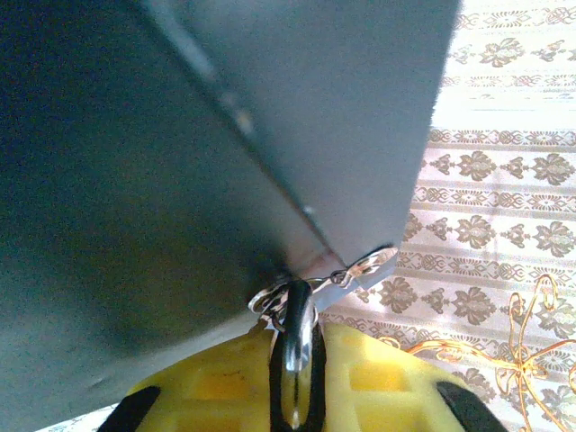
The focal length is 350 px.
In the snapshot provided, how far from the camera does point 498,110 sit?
28.30 inches

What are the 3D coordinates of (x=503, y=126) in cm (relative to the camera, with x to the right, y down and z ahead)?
(44.3, -18.8, 72.5)

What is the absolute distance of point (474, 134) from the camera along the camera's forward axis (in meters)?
0.737

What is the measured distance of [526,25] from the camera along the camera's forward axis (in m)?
0.547

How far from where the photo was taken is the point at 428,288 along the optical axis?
26.09 inches

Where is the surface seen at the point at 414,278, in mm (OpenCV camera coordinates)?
(238, 119, 674)

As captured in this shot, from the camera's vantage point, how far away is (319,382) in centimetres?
6.7

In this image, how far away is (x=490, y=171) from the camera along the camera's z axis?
0.706 m

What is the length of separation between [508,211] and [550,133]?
0.622ft

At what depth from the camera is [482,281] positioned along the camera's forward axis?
64.5cm

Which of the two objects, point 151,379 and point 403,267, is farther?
point 403,267

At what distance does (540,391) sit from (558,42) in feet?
1.877

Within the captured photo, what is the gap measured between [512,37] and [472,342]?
20.59 inches

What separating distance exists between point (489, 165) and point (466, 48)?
0.237 m

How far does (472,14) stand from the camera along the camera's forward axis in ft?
1.796

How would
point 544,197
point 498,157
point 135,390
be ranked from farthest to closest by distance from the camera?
1. point 498,157
2. point 544,197
3. point 135,390

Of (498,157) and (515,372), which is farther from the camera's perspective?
(498,157)

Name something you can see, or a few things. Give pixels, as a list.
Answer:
- tiny dark padlock (297, 346)
